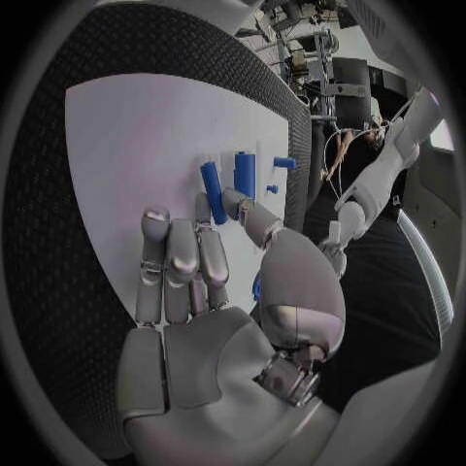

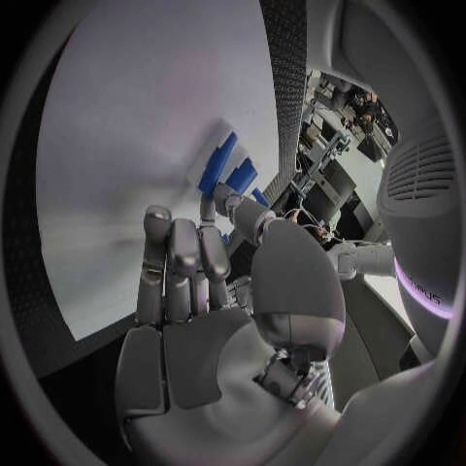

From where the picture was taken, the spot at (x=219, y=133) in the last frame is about 102 mm away.
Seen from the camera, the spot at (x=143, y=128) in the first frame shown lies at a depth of 79 mm.
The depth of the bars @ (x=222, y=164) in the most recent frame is 108 mm.
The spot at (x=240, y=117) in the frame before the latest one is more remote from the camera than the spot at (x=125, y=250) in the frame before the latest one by 61 mm.
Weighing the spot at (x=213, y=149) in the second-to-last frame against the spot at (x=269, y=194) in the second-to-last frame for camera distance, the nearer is the spot at (x=213, y=149) in the second-to-last frame.
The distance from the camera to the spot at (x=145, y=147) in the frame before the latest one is 85 mm.
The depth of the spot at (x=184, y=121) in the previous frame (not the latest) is 103 mm.
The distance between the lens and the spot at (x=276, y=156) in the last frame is 242 mm.
